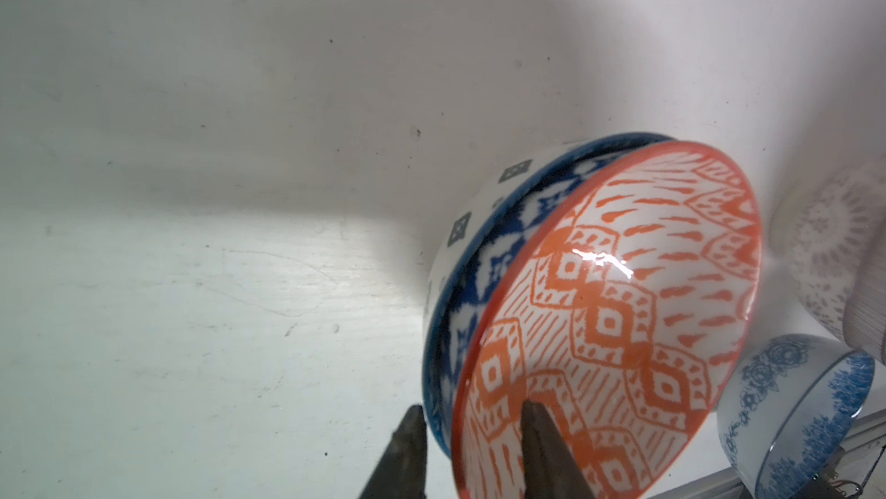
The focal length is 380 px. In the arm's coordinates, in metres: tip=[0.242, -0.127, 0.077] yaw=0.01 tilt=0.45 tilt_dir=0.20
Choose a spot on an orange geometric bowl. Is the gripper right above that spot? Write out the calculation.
Orange geometric bowl: pixel (610, 334)
Spot straight below the gripper: (408, 282)
Offset right in the image ~ 0.073 m
Offset up in the image ~ -0.020 m
Image right, in the arm's axes = (cos(yaw), sin(yaw)) = (cos(0.01), sin(0.01)) = (1.000, 0.010)
Image up, in the arm's axes = (-sin(yaw), cos(yaw)) = (-0.010, 1.000)
Move = offset right * image right + offset up * image up = 0.073 * (1.000, 0.010) + (-0.020) * (-0.010, 1.000) = (0.073, -0.019) m
Goal = tip + move = (0.242, -0.127) + (0.073, -0.019) = (0.315, -0.146) m
Length of the move = sqrt(0.073**2 + (-0.019)**2) = 0.075 m
Lined up (within 0.02 m)? 0.075 >= 0.02, so no
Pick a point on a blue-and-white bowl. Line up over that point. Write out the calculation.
Blue-and-white bowl: pixel (498, 222)
Spot straight below the gripper: (408, 282)
Offset right in the image ~ 0.009 m
Offset up in the image ~ 0.047 m
Image right, in the arm's axes = (cos(yaw), sin(yaw)) = (cos(0.01), sin(0.01)) = (1.000, 0.010)
Image up, in the arm's axes = (-sin(yaw), cos(yaw)) = (-0.010, 1.000)
Move = offset right * image right + offset up * image up = 0.009 * (1.000, 0.010) + 0.047 * (-0.010, 1.000) = (0.009, 0.047) m
Goal = tip + move = (0.242, -0.127) + (0.009, 0.047) = (0.251, -0.080) m
Length of the move = sqrt(0.009**2 + 0.047**2) = 0.048 m
Lined up before moving (within 0.02 m)? 0.048 >= 0.02, so no
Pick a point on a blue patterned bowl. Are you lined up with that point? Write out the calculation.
Blue patterned bowl: pixel (796, 390)
Spot straight below the gripper: (408, 282)
Offset right in the image ~ 0.212 m
Offset up in the image ~ -0.094 m
Image right, in the arm's axes = (cos(yaw), sin(yaw)) = (cos(0.01), sin(0.01)) = (1.000, 0.010)
Image up, in the arm's axes = (-sin(yaw), cos(yaw)) = (-0.010, 1.000)
Move = offset right * image right + offset up * image up = 0.212 * (1.000, 0.010) + (-0.094) * (-0.010, 1.000) = (0.213, -0.092) m
Goal = tip + move = (0.242, -0.127) + (0.213, -0.092) = (0.455, -0.219) m
Length of the move = sqrt(0.213**2 + (-0.092)**2) = 0.232 m
Lined up (within 0.02 m)? 0.232 >= 0.02, so no
